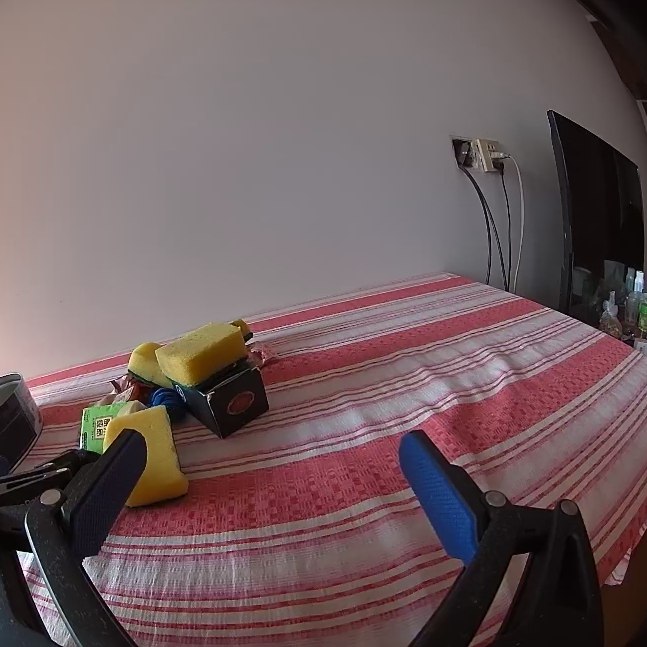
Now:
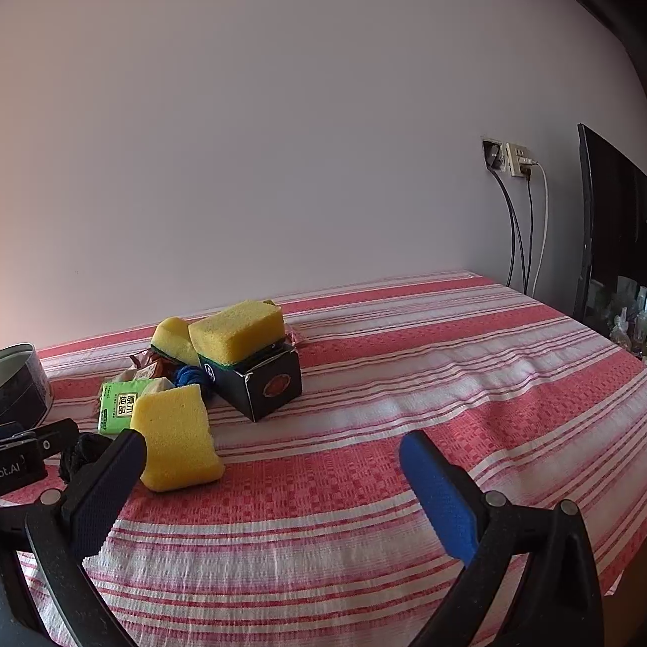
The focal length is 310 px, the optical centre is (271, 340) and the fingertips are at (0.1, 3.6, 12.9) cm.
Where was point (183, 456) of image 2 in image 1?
[149, 473]
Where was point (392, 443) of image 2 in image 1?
[353, 453]
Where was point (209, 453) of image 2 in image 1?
[173, 470]
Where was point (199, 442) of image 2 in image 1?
[165, 460]
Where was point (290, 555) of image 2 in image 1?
[247, 564]
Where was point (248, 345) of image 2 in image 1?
[208, 366]
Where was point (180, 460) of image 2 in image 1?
[147, 476]
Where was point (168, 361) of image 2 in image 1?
[144, 384]
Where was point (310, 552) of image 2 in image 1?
[266, 562]
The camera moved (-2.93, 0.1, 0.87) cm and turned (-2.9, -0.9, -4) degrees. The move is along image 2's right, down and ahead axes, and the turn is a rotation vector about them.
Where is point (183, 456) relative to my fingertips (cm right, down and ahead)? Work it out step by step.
Same point in image 1: (149, 473)
Lens distortion: too large to triangulate
Depth by eye ≈ 18.0 cm
Right of the camera ≈ -5.6 cm
Down from the camera ≈ 7.3 cm
Offset = (right, down, depth) − fingertips = (-5.6, 7.3, 18.0) − (0.1, 3.6, 12.9) = (-5.7, 3.7, 5.1) cm
Between the fingers? no
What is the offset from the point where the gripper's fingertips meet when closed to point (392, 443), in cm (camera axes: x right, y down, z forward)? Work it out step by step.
Same point in image 1: (353, 453)
Lens distortion: too large to triangulate
Depth by eye ≈ 19.7 cm
Right of the camera ≈ 8.5 cm
Down from the camera ≈ 7.2 cm
Offset = (right, down, depth) − fingertips = (8.5, 7.2, 19.7) − (0.1, 3.6, 12.9) = (8.4, 3.6, 6.8) cm
Between the fingers? no
